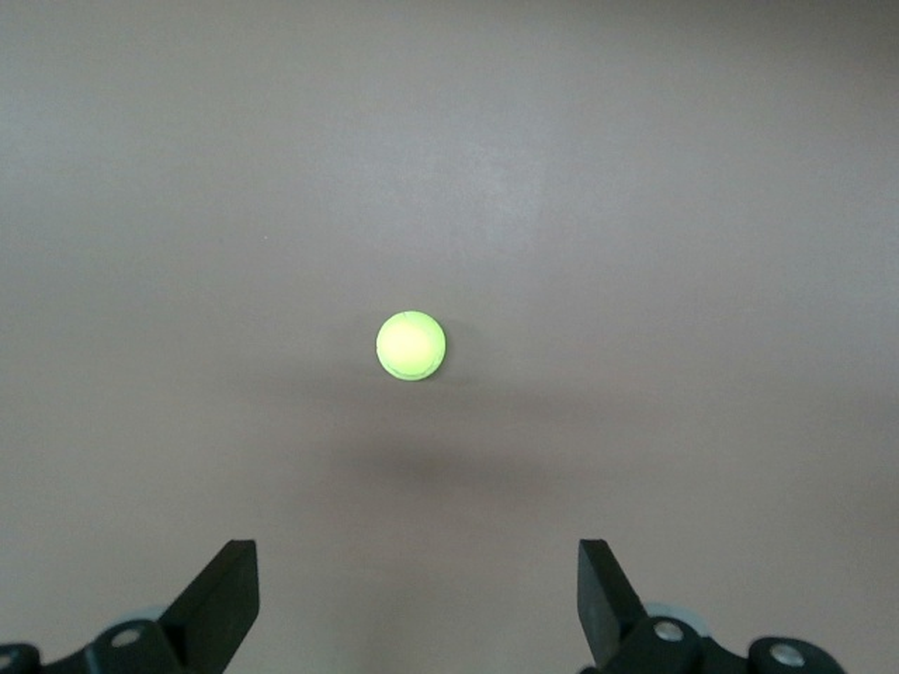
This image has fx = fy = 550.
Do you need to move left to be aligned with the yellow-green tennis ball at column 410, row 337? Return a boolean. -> True
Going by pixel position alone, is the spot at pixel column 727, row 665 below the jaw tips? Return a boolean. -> True.
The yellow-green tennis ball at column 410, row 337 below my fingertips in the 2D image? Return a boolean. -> False.
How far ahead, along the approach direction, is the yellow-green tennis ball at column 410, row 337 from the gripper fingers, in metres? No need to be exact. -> That'd be 0.35 m.
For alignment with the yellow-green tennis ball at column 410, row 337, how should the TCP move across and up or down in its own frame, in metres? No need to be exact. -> Shift 0.03 m to the left and 0.04 m up.
